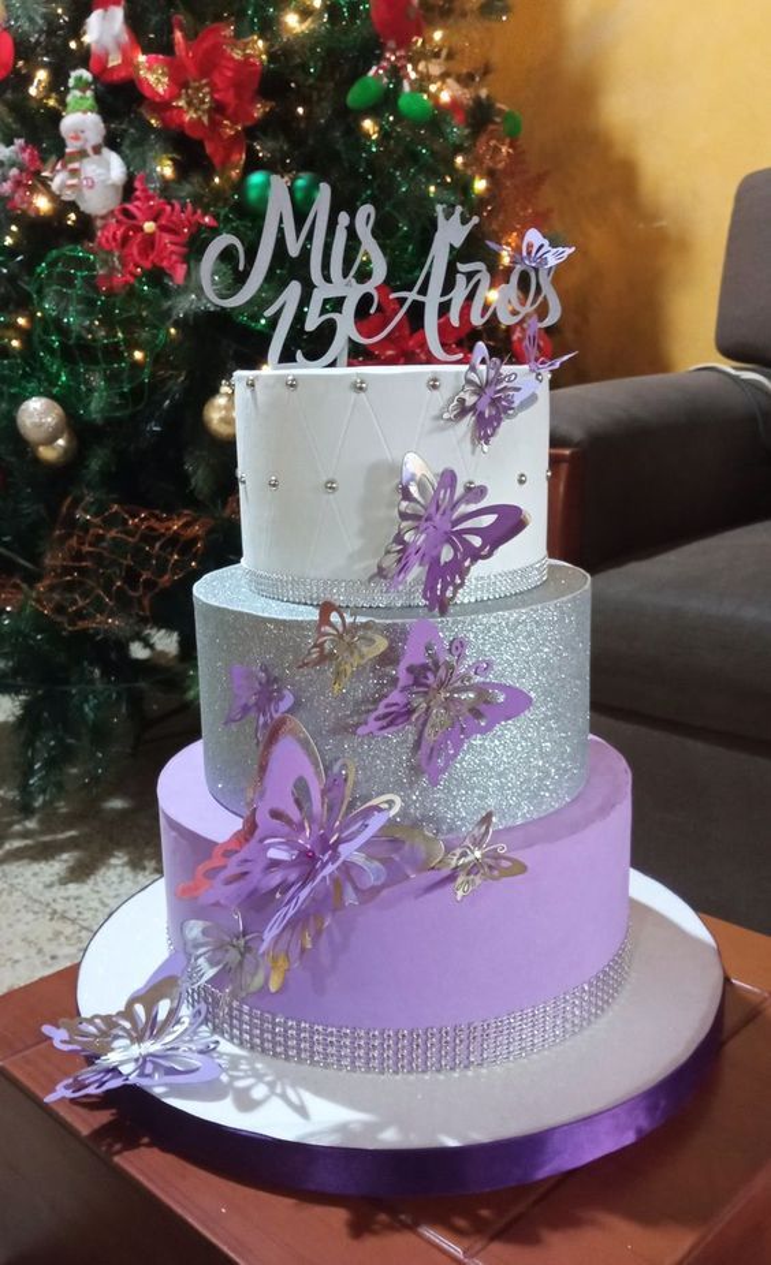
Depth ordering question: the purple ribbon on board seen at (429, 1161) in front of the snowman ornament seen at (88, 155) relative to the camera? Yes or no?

yes

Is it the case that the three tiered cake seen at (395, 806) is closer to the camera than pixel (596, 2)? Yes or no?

yes

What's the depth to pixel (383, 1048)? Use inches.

39.9 inches

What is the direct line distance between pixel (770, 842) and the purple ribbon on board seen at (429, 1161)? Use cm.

58.9 centimetres

